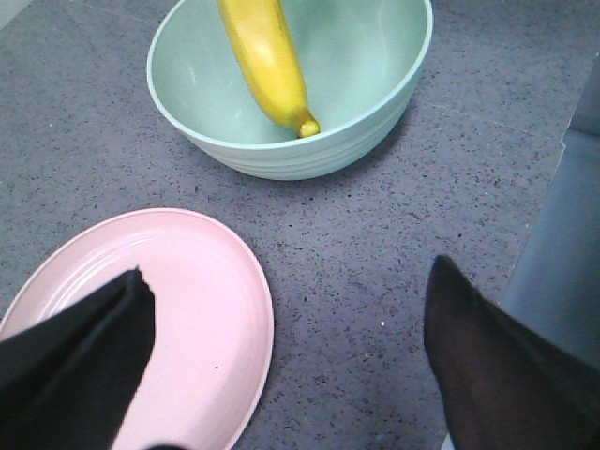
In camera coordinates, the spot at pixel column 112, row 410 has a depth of 8.9 cm.
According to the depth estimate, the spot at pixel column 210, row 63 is 37.7 cm from the camera.
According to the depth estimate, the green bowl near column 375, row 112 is 25.6 cm from the camera.
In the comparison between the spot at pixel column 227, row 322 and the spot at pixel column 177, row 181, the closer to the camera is the spot at pixel column 227, row 322.
